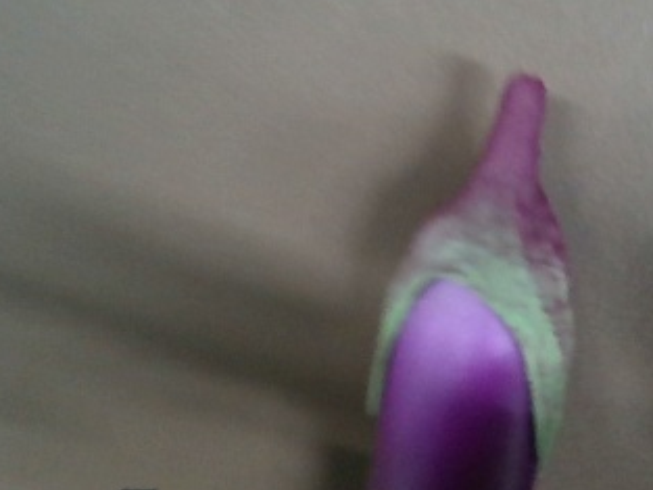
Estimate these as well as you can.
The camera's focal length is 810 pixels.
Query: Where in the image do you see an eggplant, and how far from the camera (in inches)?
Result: x=455, y=418, 5.8 inches
